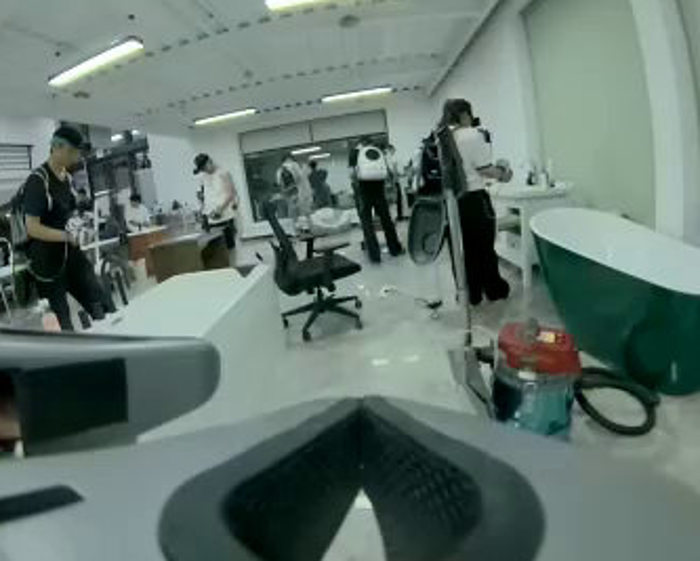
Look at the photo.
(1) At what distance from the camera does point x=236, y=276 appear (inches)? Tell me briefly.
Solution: The camera sees point x=236, y=276 at a depth of 75.3 in.
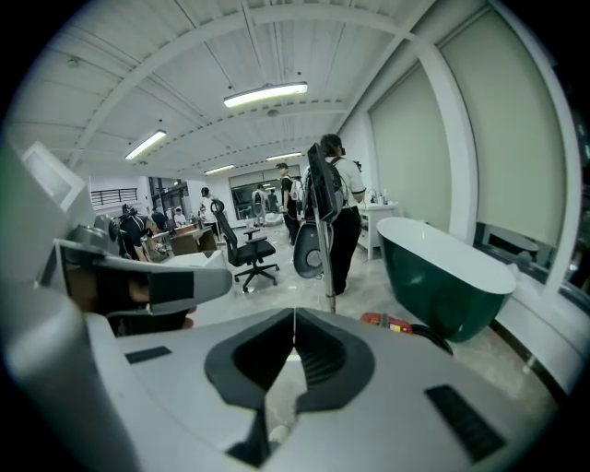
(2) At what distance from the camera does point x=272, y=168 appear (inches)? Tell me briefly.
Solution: The camera sees point x=272, y=168 at a depth of 170.1 in.
